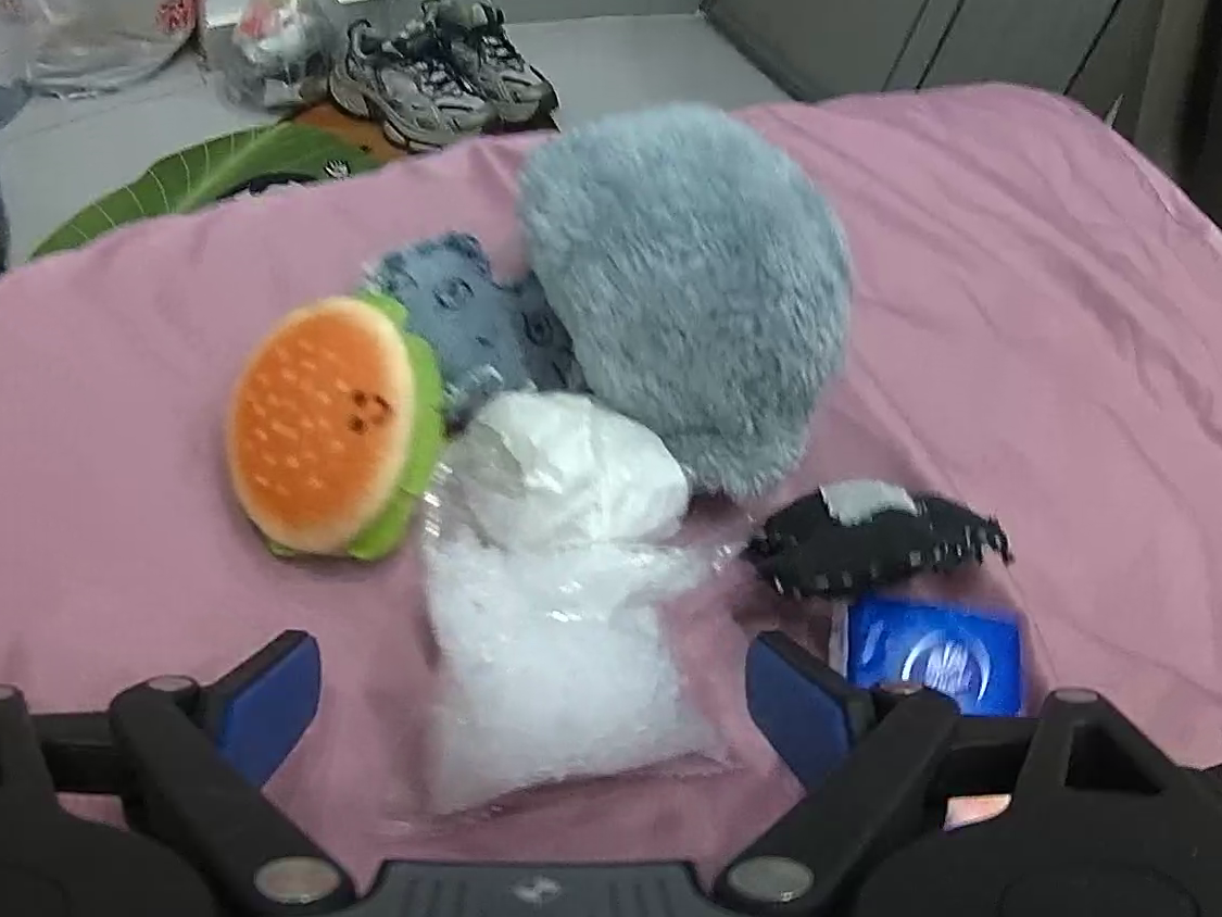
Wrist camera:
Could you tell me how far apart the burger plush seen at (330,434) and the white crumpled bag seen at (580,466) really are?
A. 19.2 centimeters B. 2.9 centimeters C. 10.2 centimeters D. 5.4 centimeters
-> D.
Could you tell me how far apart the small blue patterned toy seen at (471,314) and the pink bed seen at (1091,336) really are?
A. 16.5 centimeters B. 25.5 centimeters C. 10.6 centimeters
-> B.
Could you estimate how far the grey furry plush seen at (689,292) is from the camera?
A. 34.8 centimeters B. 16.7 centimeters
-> B.
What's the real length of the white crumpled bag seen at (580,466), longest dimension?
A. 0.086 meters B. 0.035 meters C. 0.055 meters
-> C.
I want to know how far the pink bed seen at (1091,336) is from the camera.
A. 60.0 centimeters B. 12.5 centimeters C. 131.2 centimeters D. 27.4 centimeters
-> D.
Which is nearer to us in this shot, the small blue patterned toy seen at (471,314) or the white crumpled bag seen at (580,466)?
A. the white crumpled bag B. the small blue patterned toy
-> A.
